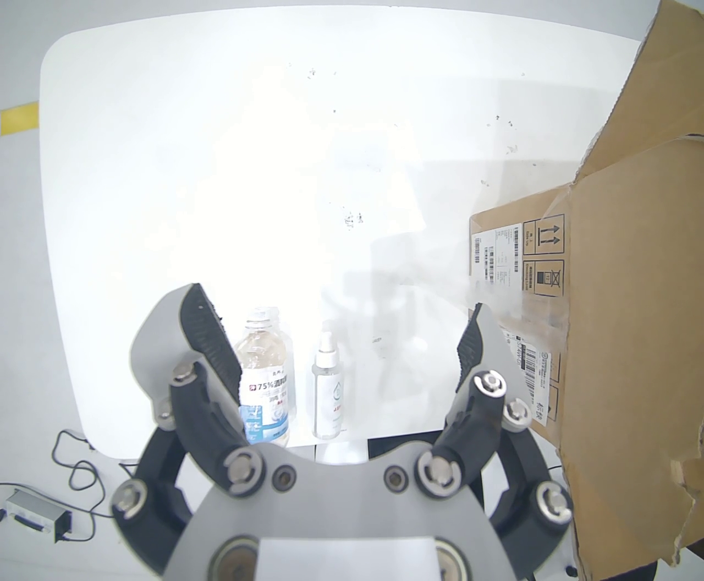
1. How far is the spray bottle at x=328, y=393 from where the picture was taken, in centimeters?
33.3 centimeters
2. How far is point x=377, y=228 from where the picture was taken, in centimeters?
35.1 centimeters
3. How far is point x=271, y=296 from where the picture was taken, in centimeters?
35.0 centimeters
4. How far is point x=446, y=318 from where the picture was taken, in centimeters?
37.1 centimeters
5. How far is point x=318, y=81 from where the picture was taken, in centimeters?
32.7 centimeters
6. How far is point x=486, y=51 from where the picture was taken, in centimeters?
33.8 centimeters
